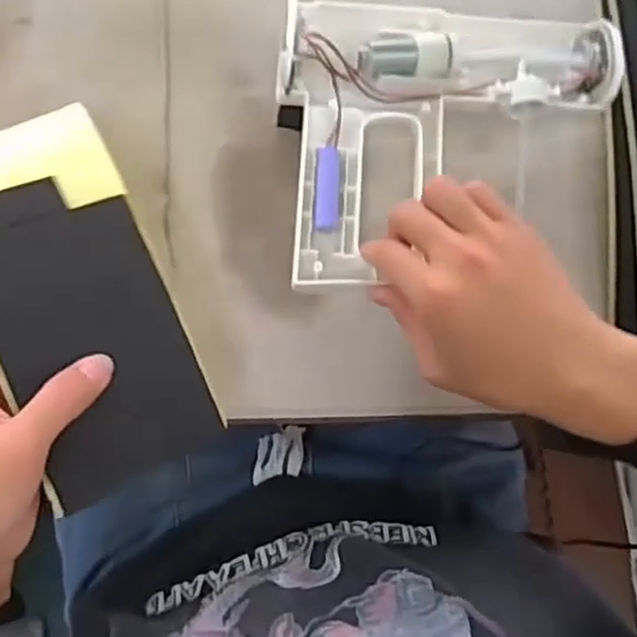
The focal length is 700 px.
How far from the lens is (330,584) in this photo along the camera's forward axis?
444 millimetres

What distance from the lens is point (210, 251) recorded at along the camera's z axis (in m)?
0.46

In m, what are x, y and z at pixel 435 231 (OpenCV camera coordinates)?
(0.057, -0.044, 0.347)

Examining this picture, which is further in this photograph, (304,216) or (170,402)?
(170,402)

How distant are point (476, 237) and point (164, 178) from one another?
0.724 ft

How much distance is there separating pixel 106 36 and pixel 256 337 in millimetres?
229

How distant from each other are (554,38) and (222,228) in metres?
0.25

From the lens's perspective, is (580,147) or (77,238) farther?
(580,147)

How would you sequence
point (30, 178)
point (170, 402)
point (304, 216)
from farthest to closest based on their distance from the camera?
point (170, 402) > point (304, 216) > point (30, 178)

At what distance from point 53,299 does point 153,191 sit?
3.90 inches

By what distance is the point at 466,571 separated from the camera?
44.2 cm

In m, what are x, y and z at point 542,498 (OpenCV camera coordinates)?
(0.311, 0.247, 1.015)

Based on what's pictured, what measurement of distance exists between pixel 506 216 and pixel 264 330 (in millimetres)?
175

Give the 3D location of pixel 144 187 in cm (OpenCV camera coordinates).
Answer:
(-11.6, -8.9, 45.5)

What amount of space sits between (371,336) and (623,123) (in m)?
0.23

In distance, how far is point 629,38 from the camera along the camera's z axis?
1.592 feet

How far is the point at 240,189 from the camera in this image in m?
0.46

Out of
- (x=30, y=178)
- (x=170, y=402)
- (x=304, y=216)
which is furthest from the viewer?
(x=170, y=402)

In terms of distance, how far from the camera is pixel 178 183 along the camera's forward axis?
1.500 feet

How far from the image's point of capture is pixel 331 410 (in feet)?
1.53

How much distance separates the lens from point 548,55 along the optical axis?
44.8 centimetres

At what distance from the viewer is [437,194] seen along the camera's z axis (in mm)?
359

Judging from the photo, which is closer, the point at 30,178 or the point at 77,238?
the point at 30,178
